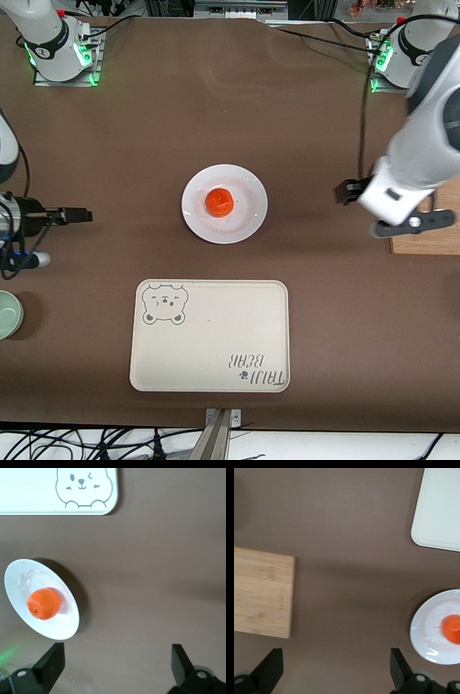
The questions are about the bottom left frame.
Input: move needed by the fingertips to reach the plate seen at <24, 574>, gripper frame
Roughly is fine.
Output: Left: 25 centimetres; up: 4 centimetres; forward: 29 centimetres
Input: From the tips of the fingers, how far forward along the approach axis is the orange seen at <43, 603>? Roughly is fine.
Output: Approximately 24 centimetres
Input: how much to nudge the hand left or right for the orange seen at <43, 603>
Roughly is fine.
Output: Left: 18 centimetres
